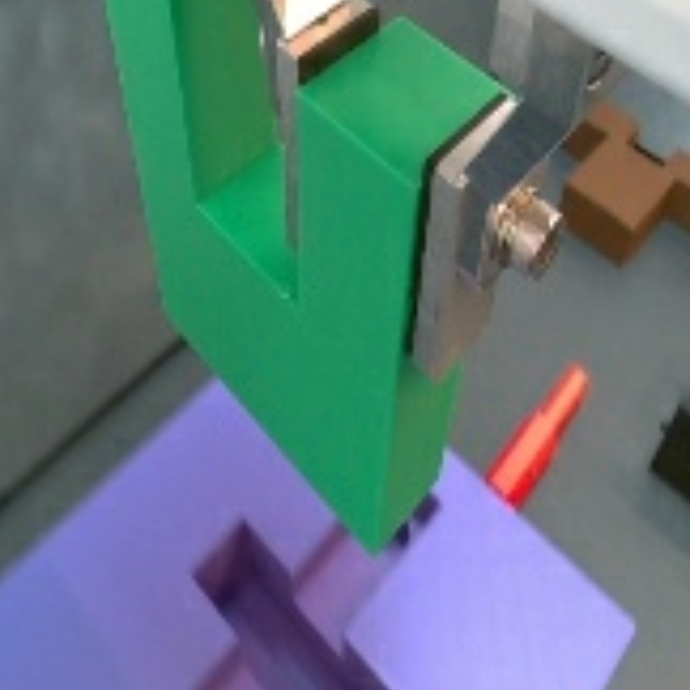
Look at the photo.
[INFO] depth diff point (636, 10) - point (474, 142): -5 cm.
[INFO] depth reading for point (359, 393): 16 cm.
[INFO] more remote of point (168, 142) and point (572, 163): Point (572, 163).
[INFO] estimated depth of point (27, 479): 40 cm.
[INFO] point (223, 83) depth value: 17 cm.
